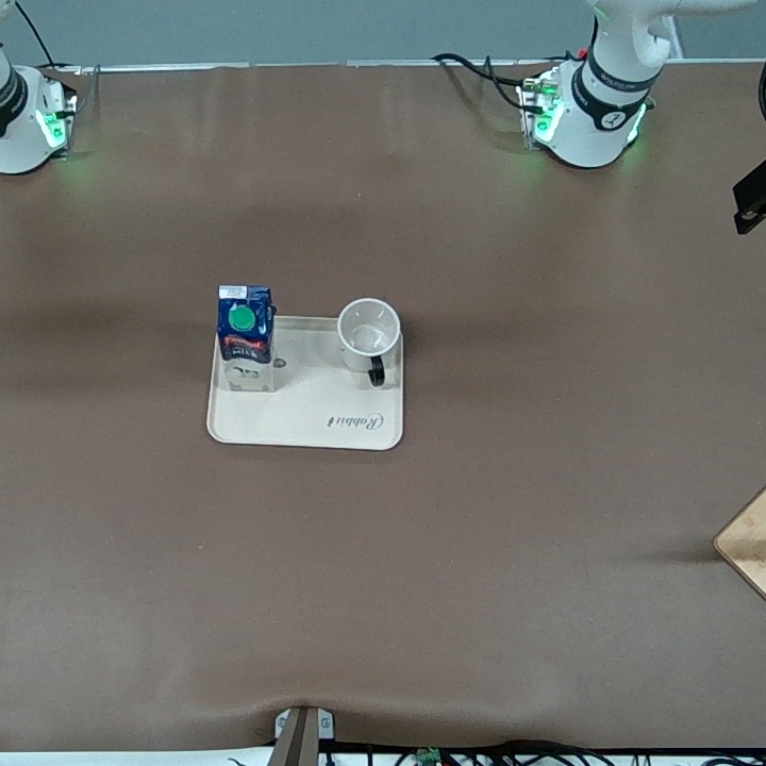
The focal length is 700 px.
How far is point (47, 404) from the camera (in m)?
1.129
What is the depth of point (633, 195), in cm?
123.4
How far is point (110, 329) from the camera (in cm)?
117.7
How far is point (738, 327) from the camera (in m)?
1.154
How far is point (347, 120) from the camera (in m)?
1.299
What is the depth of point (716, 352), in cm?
113.4
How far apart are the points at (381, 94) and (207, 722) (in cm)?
110.8
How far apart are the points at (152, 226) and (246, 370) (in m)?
0.376
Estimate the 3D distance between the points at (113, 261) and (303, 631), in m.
0.692
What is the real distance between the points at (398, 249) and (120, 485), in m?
0.609
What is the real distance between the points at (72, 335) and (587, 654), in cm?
92.6
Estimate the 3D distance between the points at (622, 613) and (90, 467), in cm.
81.6
